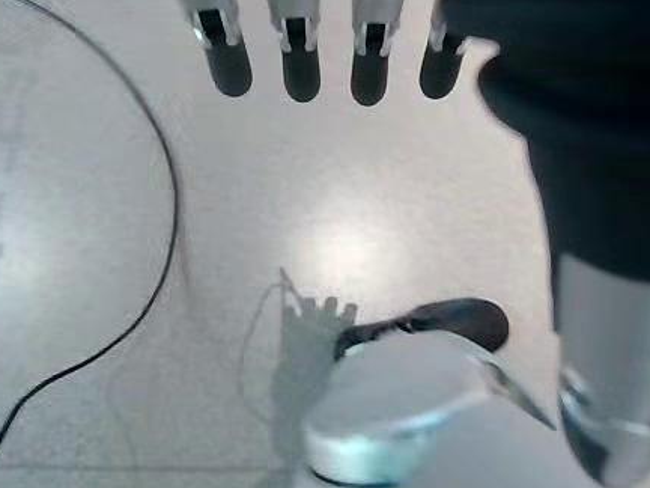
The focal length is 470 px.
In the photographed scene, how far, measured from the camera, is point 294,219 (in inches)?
22.42

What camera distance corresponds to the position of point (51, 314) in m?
0.549

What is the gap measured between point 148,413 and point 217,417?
0.245 ft

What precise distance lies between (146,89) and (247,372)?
1.262 ft

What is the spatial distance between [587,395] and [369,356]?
0.202 meters

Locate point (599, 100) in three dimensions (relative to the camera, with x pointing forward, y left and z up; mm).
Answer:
(56, -34, 18)

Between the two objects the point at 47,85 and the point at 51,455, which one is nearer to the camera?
the point at 51,455

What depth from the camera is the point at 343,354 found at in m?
0.504

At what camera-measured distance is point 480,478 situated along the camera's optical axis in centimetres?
18.2

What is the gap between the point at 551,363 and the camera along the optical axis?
52.3cm

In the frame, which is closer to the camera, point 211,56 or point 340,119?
point 211,56

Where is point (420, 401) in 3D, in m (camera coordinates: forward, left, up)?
(0.223, -0.046, -0.076)

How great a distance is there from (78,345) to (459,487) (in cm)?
48.4

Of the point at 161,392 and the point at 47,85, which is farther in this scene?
the point at 47,85

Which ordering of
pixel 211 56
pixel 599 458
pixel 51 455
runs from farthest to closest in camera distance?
1. pixel 51 455
2. pixel 211 56
3. pixel 599 458

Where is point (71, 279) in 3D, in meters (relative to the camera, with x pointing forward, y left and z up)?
(0.558, 0.291, -0.041)

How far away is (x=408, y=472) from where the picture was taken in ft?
0.661

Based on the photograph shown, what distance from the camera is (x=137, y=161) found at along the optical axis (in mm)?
593

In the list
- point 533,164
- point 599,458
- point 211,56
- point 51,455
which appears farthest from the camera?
point 51,455

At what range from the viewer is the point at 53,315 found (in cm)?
54.8

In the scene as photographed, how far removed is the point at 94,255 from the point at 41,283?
6.5cm

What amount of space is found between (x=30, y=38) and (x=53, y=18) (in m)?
0.040

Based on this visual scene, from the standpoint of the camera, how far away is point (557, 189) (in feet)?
0.220
